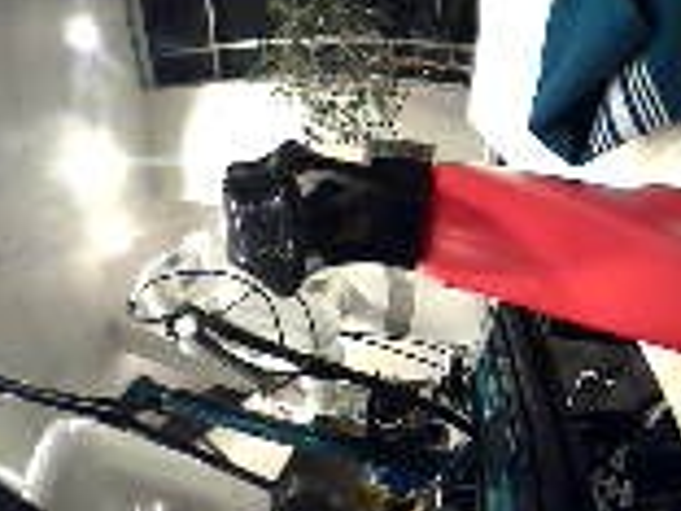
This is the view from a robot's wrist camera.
**Question:** How much distance separates the camera from pixel (316, 229)?
**Answer:** ~3.0 inches

**Question:** How much distance separates the camera from pixel (534, 111)?
**Answer:** ~9.4 inches

**Question:** How much distance separates the camera from pixel (246, 189)?
**Answer:** ~2.8 inches

**Question:** How much distance separates the camera from pixel (120, 460)?
**Answer:** ~8.9 inches

**Question:** How much distance separates the camera from pixel (251, 224)?
**Answer:** ~2.8 inches

**Question:** How much distance separates the camera from pixel (299, 238)?
**Answer:** ~2.9 inches

**Question:** How far is it from pixel (120, 460) over to pixel (299, 238)?
**Answer:** ~11.8 inches

**Question:** What distance separates pixel (547, 307) from the camera?
**Answer:** ~2.7 inches

